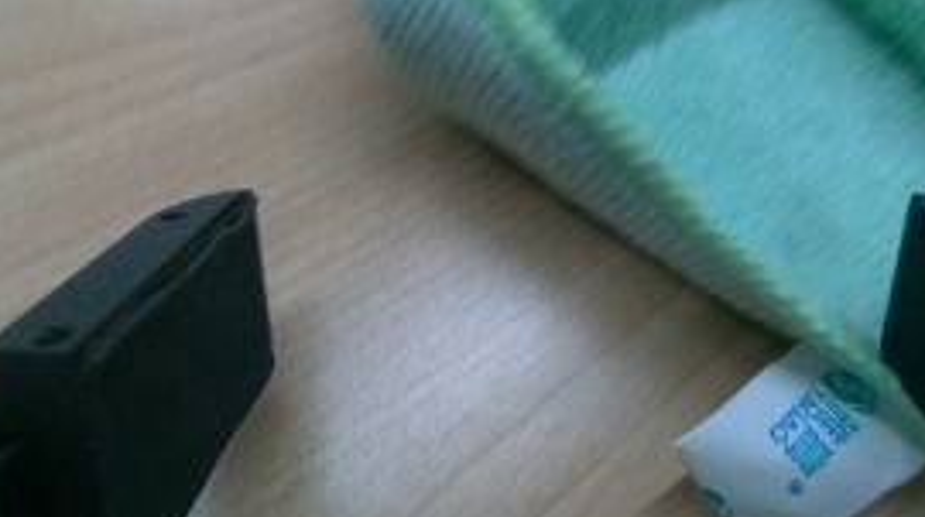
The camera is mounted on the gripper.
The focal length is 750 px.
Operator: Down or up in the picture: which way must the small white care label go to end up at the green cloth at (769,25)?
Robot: up
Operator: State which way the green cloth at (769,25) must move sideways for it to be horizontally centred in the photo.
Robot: left
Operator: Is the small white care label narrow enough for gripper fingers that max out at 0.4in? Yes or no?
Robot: no
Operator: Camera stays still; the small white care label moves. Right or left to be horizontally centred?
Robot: left
